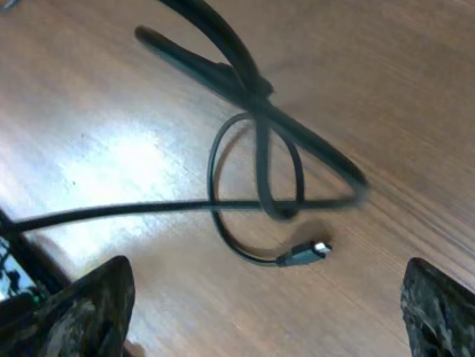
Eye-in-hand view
By how much, and which way, is the plug off to the side of the gripper?
Right by 33 mm
What distance separates the plug from the camera?
Around 318 mm
